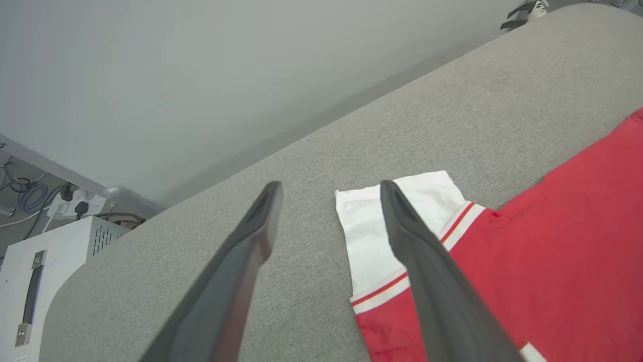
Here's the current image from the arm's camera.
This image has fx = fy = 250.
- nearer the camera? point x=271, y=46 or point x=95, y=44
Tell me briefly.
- Point x=95, y=44.
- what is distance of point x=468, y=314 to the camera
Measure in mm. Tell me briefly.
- 55 mm or so.
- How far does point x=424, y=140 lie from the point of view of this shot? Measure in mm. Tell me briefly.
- Close to 319 mm.
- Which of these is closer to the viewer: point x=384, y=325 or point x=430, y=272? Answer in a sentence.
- Point x=430, y=272 is nearer the lens.
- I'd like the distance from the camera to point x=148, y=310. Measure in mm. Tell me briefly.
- Roughly 263 mm from the viewpoint.
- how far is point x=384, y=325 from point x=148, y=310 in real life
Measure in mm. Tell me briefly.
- Close to 253 mm.
